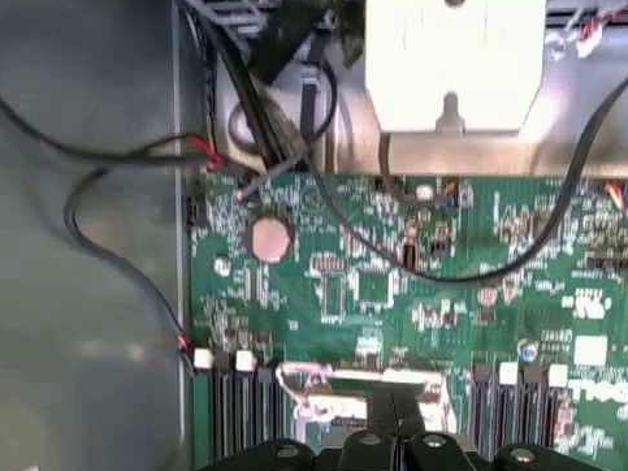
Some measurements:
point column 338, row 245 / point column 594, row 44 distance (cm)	13.8
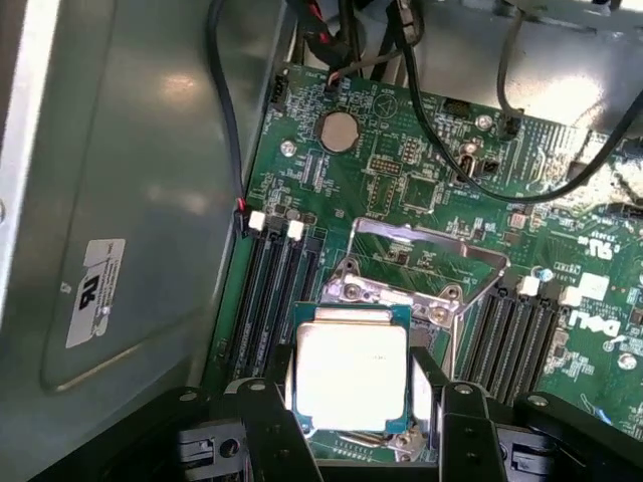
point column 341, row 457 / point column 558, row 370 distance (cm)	12.7
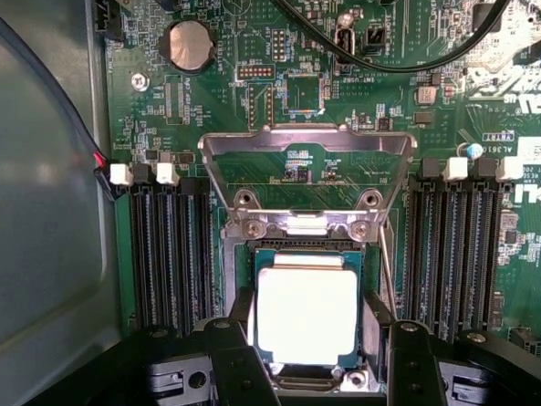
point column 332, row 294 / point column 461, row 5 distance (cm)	13.1
